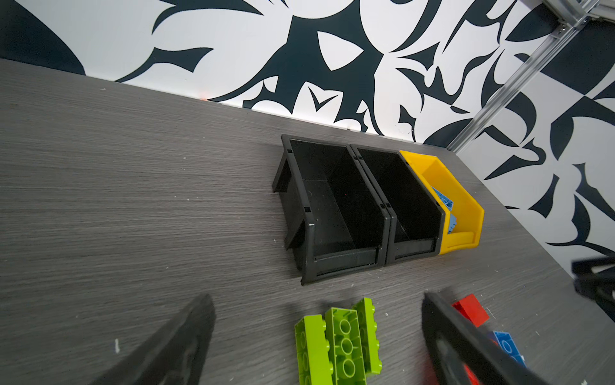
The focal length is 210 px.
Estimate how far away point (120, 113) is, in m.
0.328
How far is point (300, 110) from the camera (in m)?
0.567
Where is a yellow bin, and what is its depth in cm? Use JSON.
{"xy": [430, 169], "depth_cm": 47.0}
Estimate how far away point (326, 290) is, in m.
0.268
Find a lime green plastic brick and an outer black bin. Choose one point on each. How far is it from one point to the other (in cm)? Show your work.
Lime green plastic brick: at (312, 344), depth ≈ 19.6 cm
Outer black bin: at (338, 219), depth ≈ 35.1 cm
Difference in the image plane ≈ 9.3 cm
Depth difference = 35.1 - 19.6 = 15.5 cm
Total distance = √(difference in the image plane² + depth difference²) = √(9.3² + 15.5²) = 18.1 cm
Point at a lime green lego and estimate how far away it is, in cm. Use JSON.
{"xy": [370, 344], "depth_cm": 21.7}
